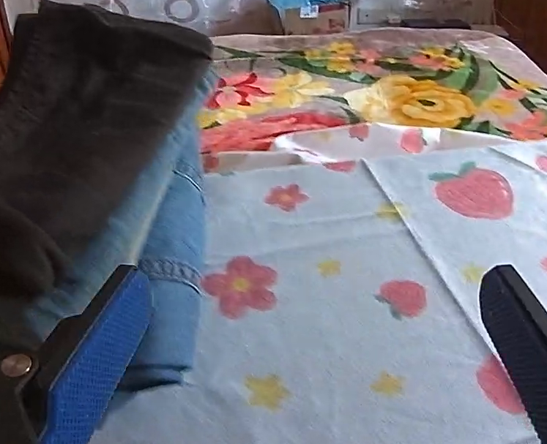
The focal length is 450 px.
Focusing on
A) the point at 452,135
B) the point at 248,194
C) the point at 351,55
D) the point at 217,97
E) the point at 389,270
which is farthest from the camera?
the point at 351,55

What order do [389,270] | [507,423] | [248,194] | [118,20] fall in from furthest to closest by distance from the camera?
[248,194] > [389,270] > [118,20] > [507,423]

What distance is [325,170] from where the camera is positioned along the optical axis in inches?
17.08

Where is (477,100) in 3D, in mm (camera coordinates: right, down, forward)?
(536, -310, 1080)

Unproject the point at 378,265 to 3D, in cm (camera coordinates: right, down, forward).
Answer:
(8.0, 3.5, 34.5)

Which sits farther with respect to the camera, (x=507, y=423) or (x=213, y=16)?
(x=213, y=16)

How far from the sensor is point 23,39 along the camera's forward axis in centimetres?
26.5

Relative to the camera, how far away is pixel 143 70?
0.29 meters

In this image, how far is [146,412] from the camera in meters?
0.27

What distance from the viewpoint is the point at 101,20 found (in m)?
0.28

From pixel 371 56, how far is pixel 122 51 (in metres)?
1.13

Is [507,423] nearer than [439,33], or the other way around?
[507,423]

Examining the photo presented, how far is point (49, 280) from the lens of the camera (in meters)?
0.17

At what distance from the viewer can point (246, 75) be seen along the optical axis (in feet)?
4.10

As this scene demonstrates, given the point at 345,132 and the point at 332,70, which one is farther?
the point at 332,70

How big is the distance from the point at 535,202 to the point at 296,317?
25.0 centimetres

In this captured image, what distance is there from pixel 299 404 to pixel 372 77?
3.600 feet

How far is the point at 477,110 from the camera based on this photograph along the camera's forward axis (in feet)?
3.43

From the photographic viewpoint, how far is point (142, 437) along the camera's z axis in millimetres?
253

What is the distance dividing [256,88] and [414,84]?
1.425 feet

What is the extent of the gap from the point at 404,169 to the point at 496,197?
0.09 m

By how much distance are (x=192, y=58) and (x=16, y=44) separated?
13.1 cm

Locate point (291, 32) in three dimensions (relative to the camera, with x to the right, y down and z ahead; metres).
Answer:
(0.069, -0.797, 1.808)
